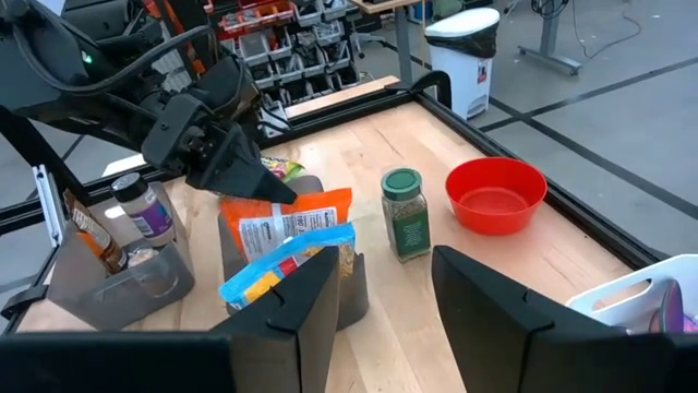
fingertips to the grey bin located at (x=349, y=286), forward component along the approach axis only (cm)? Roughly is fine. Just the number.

20

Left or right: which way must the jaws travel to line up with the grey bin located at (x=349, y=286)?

left

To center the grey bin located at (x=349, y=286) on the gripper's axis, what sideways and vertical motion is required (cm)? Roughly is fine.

left 1 / down 15

